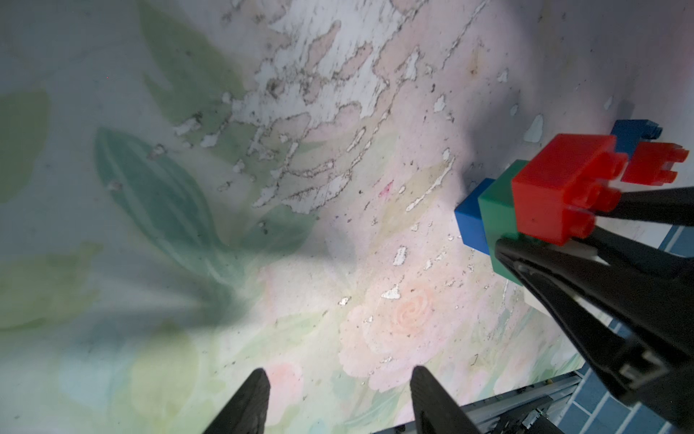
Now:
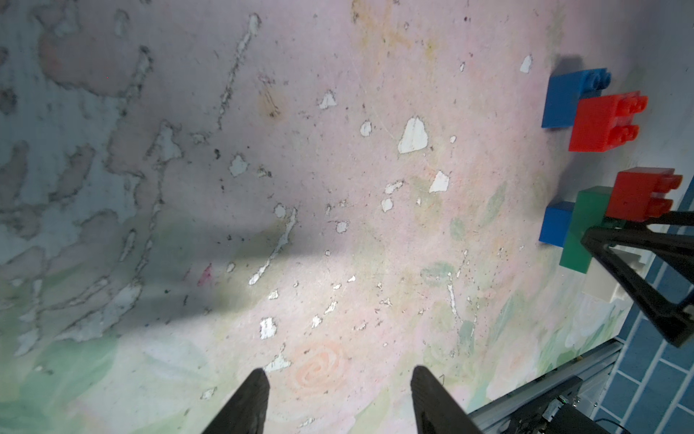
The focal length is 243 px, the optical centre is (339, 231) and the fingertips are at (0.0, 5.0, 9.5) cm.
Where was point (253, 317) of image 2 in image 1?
[396, 241]
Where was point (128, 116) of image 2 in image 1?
[401, 31]
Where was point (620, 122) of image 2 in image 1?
[666, 165]
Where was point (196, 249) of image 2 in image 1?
[390, 162]
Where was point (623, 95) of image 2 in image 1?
[676, 147]
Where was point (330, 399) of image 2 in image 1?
[408, 344]
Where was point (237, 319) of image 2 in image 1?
[387, 239]
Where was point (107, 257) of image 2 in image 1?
[341, 144]
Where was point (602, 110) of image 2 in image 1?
[658, 153]
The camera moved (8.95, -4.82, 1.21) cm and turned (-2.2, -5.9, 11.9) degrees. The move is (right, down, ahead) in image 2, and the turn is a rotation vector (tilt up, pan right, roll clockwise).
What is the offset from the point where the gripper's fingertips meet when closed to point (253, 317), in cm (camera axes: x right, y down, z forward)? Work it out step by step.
Same point in image 1: (396, 241)
Lens distortion: small
Without the rotation = (396, 241) rotated by (2.2, 5.9, -11.9) degrees = (423, 217)
Shift in x = 423 − 253 = 170 px
Pixels from centre = 423 − 339 = 84 px
Depth = (focal length × move right − pixels from centre × move ahead) / shift = (243 × 8.95 − 84 × 1.21) / 170 = (2174.85 − 101.64) / 170 = 2073.21 / 170 = 12.2 cm
Right of the camera ≈ -4.3 cm
Down from the camera ≈ 4.0 cm
Offset = (right, down, depth) − fingertips = (-4.3, 4.0, 12.2) − (0.0, 5.0, 9.5) = (-4.3, -1.0, 2.7) cm
Is that point where the fingertips would close? no
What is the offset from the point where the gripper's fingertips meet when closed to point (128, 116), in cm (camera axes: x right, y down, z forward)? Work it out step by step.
Same point in image 1: (401, 31)
Lens distortion: small
Without the rotation = (401, 31) rotated by (2.2, 5.9, -11.9) degrees = (384, -2)
Shift in x = 384 − 128 = 256 px
Pixels from centre = 384 − 339 = 45 px
Depth = (focal length × move right − pixels from centre × move ahead) / shift = (243 × 8.95 − 45 × 1.21) / 256 = (2174.85 − 54.45) / 256 = 2120.4 / 256 = 8.3 cm
Right of the camera ≈ -7.2 cm
Down from the camera ≈ -3.7 cm
Offset = (right, down, depth) − fingertips = (-7.2, -3.7, 8.3) − (0.0, 5.0, 9.5) = (-7.2, -8.7, -1.2) cm
Is that point where the fingertips would close? no
